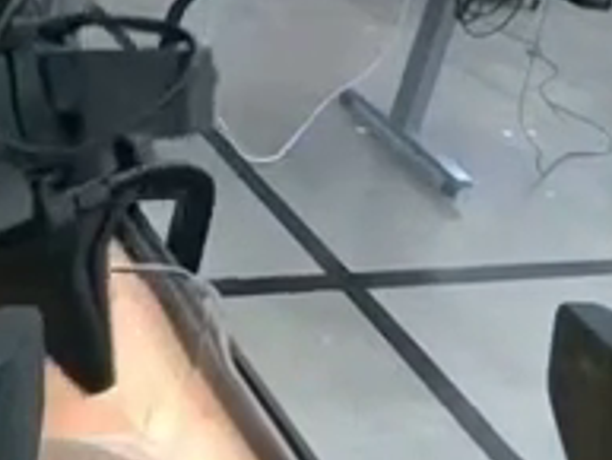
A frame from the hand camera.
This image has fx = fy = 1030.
**Question:** If I drew a straight line from the spot at pixel (394, 337) to the spot at pixel (521, 195), how long would it be?
A) 0.5 metres
B) 1.0 metres
**Answer:** B

**Question:** Along the viewing direction, how far away is the spot at pixel (331, 207)?
A) 12.1 metres
B) 7.4 metres
C) 4.5 metres
D) 2.8 metres
**Answer:** D

**Question:** Please report the distance between the lens and the spot at pixel (394, 337).
A) 3.5 metres
B) 1.5 metres
C) 2.3 metres
**Answer:** C

